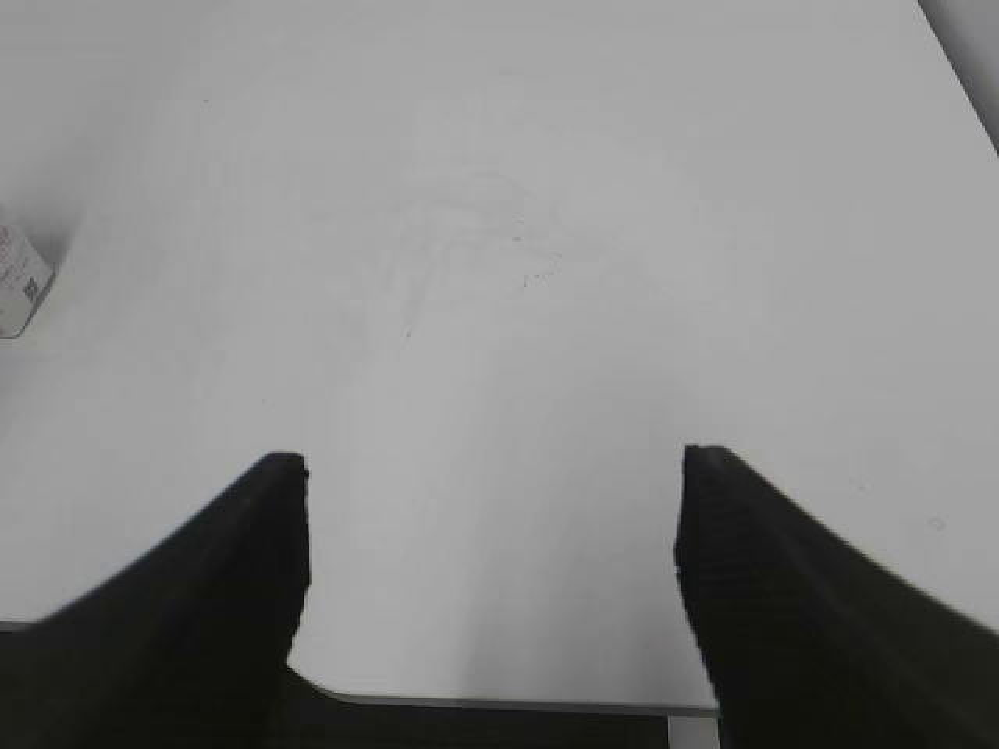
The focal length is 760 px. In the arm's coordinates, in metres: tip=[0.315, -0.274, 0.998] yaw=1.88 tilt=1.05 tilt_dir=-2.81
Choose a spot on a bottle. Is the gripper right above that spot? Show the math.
Bottle: pixel (19, 276)
Spot straight below the gripper: below the picture
Offset right in the picture ≈ -0.265 m
Offset up in the picture ≈ 0.238 m
Picture right, in the arm's axes = (cos(yaw), sin(yaw)) = (cos(1.88), sin(1.88)) = (-0.304, 0.953)
Picture up, in the arm's axes = (-sin(yaw), cos(yaw)) = (-0.953, -0.304)
Move = offset right × picture right + offset up × picture up = -0.265 × (-0.304, 0.953) + 0.238 × (-0.953, -0.304) = (-0.146, -0.325) m
Goal = tip + move = (0.315, -0.274) + (-0.146, -0.325) = (0.169, -0.599) m
Distance to move = √((-0.146)² + (-0.325)²) = 0.356 m
Lined up (within 0.02 m)? 0.356 ≥ 0.02, so no
